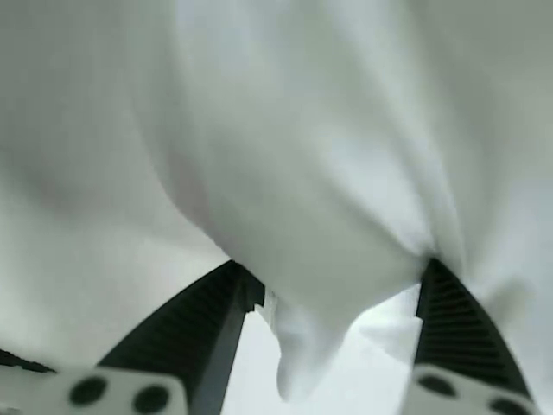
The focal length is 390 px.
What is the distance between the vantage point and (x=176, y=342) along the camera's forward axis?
0.106 metres

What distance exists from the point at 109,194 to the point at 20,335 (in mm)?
89

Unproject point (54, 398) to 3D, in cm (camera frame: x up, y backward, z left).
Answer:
(-4.0, -8.2, 4.9)

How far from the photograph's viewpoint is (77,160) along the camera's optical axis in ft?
0.362

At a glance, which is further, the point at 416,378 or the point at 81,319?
the point at 81,319

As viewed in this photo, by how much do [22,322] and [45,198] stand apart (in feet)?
0.219

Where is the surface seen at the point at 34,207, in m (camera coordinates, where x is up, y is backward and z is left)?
(0.000, -0.121, 0.077)

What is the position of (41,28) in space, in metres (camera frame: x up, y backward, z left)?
(0.041, -0.088, 0.055)

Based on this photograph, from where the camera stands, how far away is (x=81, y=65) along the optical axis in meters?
0.094

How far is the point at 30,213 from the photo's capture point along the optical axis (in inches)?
4.83

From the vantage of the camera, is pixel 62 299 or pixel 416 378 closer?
pixel 416 378

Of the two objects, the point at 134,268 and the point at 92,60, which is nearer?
the point at 92,60

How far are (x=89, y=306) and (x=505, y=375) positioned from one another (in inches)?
5.29

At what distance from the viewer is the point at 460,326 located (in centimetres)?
11.1

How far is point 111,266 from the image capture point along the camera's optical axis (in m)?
0.132

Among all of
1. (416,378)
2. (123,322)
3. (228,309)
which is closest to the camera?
(416,378)

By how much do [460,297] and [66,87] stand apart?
0.419 feet

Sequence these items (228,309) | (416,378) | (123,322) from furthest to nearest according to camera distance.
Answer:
(123,322)
(228,309)
(416,378)

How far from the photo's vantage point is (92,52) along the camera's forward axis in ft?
0.304

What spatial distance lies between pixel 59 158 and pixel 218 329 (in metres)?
0.066

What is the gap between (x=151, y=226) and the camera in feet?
0.441

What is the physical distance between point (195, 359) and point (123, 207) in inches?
2.03

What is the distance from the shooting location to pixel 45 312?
5.86 inches
